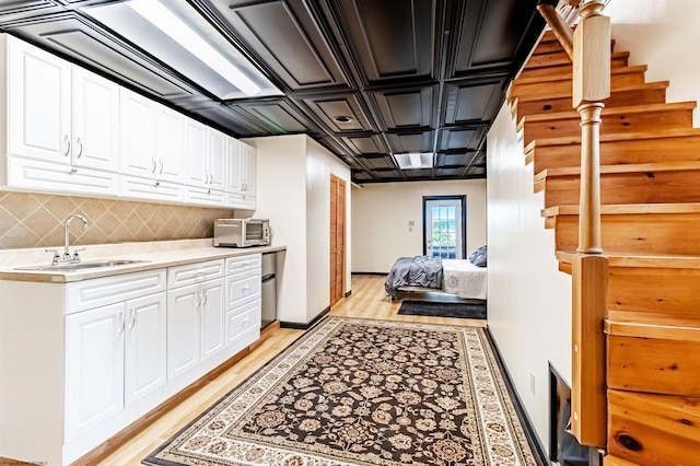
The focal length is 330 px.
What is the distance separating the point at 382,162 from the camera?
582 cm

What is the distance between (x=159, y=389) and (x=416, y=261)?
4.49 metres

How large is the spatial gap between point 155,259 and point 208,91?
1.48 metres

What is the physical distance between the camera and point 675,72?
5.97ft

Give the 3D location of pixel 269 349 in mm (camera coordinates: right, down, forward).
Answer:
(-831, 1203, 3377)

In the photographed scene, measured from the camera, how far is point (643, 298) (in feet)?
3.45

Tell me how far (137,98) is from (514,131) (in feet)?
9.23

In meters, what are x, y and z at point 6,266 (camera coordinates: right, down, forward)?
(-2.01, 0.19, 1.91)

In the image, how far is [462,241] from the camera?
7.92 m

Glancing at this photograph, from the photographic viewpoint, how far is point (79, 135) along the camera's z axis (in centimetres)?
204

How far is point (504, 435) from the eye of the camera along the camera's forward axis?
1.93 meters

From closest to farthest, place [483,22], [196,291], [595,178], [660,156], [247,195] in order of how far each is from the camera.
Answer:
[595,178]
[660,156]
[483,22]
[196,291]
[247,195]

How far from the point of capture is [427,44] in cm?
211

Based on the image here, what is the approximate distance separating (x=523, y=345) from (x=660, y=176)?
125 centimetres

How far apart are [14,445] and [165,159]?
2025 mm

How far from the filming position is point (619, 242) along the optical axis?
123cm

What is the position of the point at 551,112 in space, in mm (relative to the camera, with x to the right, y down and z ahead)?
(1271, -761, 2059)

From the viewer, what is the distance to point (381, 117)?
11.4ft

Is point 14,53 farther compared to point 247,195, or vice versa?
point 247,195

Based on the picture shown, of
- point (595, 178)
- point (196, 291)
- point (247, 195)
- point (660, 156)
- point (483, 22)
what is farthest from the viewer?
point (247, 195)

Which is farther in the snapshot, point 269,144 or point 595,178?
point 269,144

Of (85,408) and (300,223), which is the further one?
(300,223)

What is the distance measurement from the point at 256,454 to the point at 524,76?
2.91 meters
